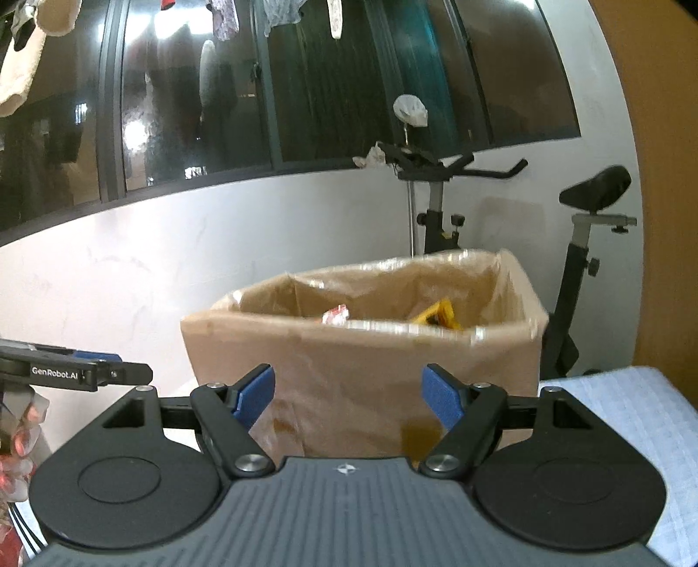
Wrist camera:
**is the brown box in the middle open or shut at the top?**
open

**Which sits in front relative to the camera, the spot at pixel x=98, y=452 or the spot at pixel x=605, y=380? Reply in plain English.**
The spot at pixel x=98, y=452, I think.

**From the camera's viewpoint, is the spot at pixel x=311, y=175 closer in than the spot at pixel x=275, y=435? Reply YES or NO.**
NO

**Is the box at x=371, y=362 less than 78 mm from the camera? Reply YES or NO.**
NO

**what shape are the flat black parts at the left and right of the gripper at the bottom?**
they're rounded, like discs.

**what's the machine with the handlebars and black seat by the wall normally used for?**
it's an exercise bike, used for working out by pedalling indoors.

